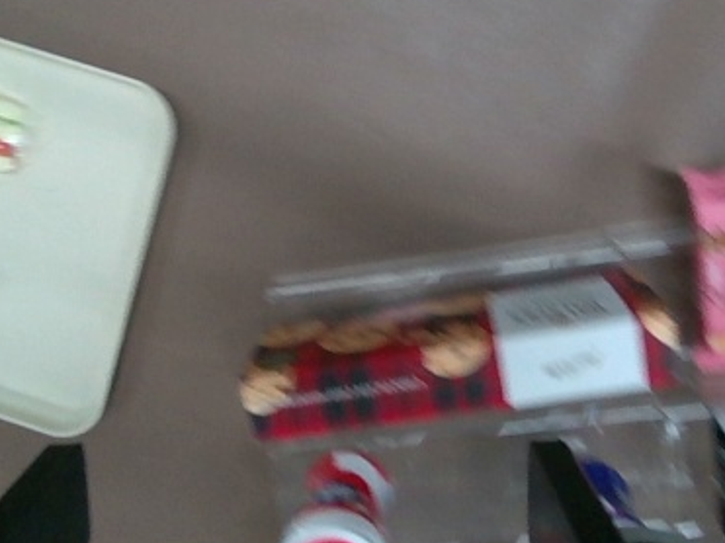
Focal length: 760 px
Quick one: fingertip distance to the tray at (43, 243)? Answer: 0.436 m
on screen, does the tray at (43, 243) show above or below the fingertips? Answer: above
